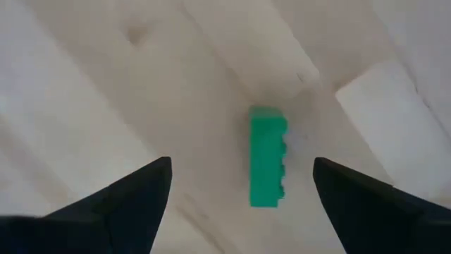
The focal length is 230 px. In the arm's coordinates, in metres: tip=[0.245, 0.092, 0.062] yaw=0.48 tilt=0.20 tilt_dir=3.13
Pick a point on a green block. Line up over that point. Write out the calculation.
Green block: pixel (268, 156)
Going straight down, the gripper lands at: (251, 140)
Offset right in the picture ~ 0.011 m
Offset up in the picture ~ -0.010 m
Picture right, in the arm's axes = (cos(yaw), sin(yaw)) = (cos(0.48), sin(0.48)) = (0.887, 0.462)
Picture up, in the arm's axes = (-sin(yaw), cos(yaw)) = (-0.462, 0.887)
Move = offset right * picture right + offset up * picture up = 0.011 * (0.887, 0.462) + (-0.010) * (-0.462, 0.887) = (0.014, -0.004) m
Target = tip + move = (0.245, 0.092) + (0.014, -0.004) = (0.259, 0.088) m
Distance to move = sqrt(0.014**2 + (-0.004)**2) = 0.015 m
Already lined up (within 0.02 m)? 0.015 < 0.02, so yes
